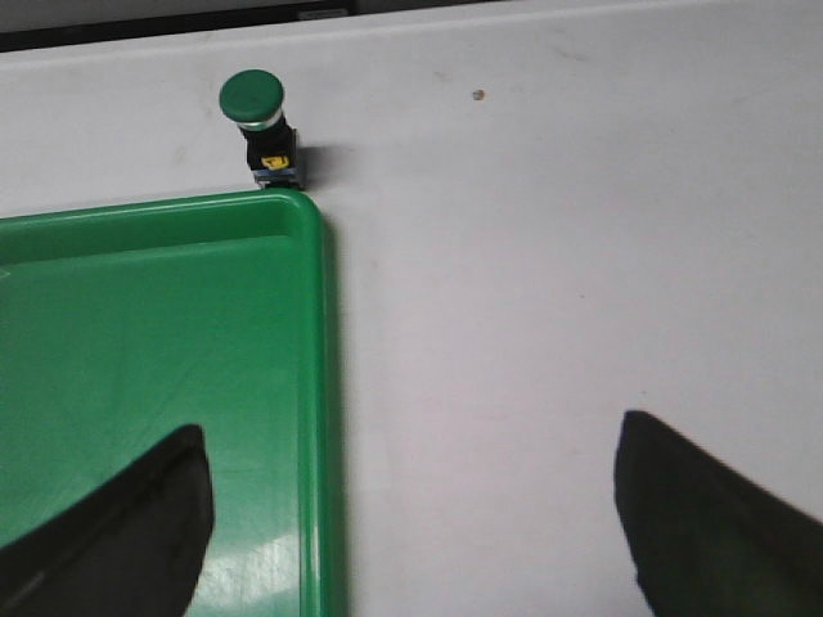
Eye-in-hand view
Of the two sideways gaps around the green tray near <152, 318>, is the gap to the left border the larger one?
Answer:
No
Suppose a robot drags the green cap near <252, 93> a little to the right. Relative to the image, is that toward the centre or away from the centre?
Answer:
Toward the centre
